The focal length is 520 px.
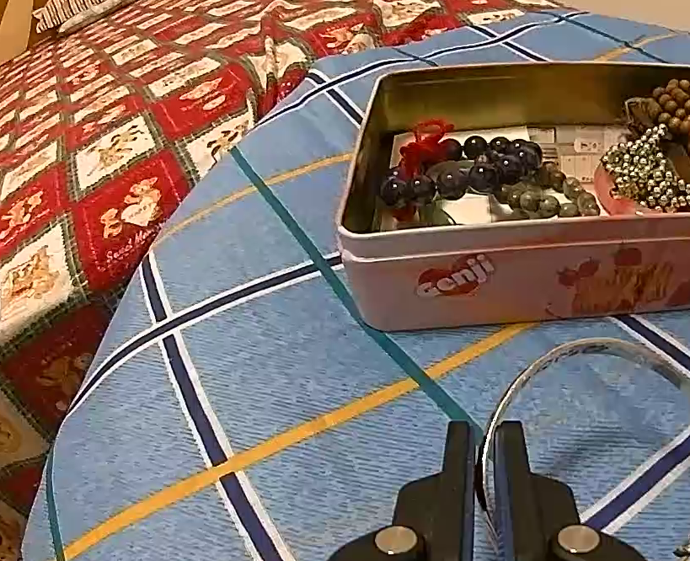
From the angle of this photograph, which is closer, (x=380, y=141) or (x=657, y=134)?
(x=657, y=134)

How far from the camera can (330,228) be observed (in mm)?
250

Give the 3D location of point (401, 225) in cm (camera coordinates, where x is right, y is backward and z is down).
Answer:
(2.6, -23.8, -2.5)

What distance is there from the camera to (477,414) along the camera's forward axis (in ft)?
0.539

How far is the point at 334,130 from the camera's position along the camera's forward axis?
0.315 meters

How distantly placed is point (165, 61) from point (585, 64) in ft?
1.901

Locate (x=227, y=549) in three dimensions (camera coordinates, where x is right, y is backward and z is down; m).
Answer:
(-0.040, -0.140, 0.079)

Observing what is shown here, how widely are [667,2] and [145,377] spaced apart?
1440 millimetres

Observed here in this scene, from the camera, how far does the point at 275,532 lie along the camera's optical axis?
0.142 meters

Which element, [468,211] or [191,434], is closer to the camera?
[191,434]

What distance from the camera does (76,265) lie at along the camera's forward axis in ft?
1.075

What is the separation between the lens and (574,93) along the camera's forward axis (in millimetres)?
263

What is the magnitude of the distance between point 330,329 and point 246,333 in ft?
0.115

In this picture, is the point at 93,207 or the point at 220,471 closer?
the point at 220,471

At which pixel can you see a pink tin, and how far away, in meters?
[582,278], 0.169 meters

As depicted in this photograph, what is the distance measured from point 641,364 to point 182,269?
0.680ft

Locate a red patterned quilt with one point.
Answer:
(9,193)

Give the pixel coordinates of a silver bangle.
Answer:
(675,388)

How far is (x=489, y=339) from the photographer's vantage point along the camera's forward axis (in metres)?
0.187

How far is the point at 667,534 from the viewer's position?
0.377ft
